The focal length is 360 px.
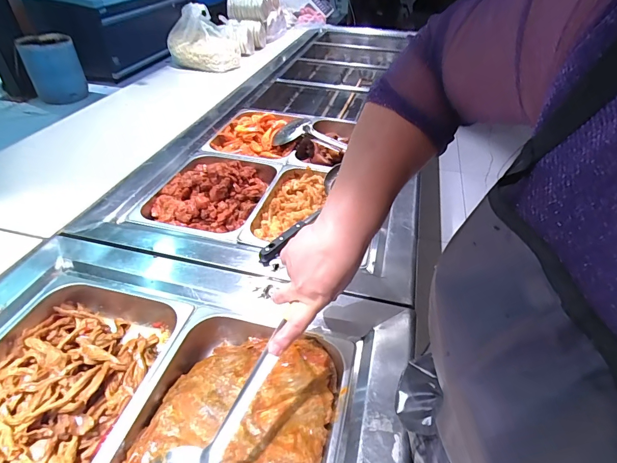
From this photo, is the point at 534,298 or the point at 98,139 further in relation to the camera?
the point at 98,139

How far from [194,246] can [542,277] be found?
61.4cm

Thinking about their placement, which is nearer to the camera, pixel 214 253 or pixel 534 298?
pixel 534 298

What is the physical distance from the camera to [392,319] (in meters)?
0.57

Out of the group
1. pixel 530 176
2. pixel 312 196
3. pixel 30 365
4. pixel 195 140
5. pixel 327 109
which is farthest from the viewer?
pixel 327 109

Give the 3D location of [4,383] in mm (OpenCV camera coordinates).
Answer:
(-431, 215, 515)

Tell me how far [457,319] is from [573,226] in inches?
3.13

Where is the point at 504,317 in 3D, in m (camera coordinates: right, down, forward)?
(0.102, 0.045, 0.190)

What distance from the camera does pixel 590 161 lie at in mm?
184

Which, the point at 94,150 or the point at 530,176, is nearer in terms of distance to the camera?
the point at 530,176

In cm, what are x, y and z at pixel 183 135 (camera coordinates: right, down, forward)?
(-36.2, -27.6, 105.3)

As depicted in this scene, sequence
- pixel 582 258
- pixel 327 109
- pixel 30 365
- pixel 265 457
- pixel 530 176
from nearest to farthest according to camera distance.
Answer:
pixel 582 258, pixel 530 176, pixel 265 457, pixel 30 365, pixel 327 109

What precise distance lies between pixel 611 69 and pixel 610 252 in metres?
0.10

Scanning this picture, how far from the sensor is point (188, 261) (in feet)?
2.18

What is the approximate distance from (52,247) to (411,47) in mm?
698

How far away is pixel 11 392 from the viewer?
1.639 feet

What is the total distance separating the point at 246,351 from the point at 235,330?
45 millimetres

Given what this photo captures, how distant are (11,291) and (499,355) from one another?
2.387ft

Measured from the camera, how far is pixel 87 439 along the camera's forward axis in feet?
1.59

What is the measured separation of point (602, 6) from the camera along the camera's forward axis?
197mm

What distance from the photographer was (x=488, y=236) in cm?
20.6

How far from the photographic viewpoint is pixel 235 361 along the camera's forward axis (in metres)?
0.54

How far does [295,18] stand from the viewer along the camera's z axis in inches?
83.74
